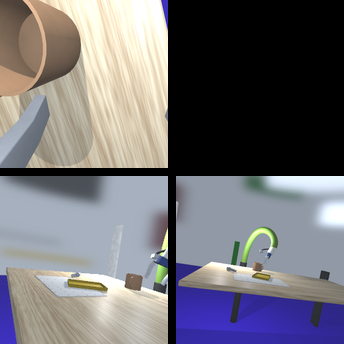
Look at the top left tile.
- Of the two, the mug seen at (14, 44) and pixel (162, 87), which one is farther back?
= mug seen at (14, 44)
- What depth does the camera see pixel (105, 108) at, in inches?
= 8.0
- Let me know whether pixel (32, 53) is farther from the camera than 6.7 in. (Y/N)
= Y
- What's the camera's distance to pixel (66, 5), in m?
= 0.189
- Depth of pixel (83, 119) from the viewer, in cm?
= 21.8
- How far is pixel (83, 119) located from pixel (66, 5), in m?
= 0.150
